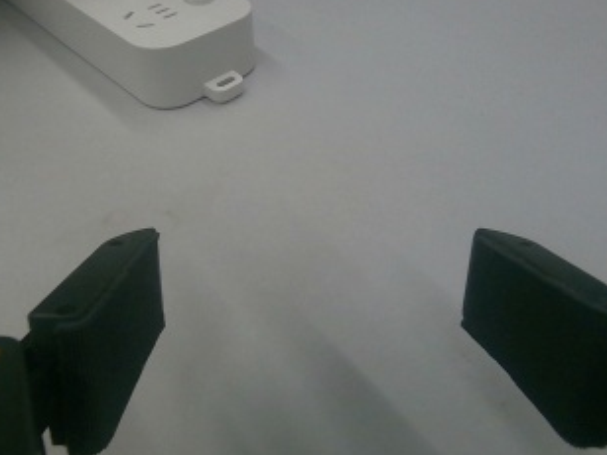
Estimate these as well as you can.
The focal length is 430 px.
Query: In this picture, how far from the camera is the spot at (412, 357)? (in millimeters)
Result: 130 mm
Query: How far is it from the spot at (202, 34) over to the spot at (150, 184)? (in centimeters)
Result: 7.1 cm
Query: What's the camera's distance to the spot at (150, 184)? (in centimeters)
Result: 16.6 cm
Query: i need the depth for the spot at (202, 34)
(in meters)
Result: 0.183 m
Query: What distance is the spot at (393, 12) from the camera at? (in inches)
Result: 10.8 in
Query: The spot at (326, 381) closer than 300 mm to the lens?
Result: yes
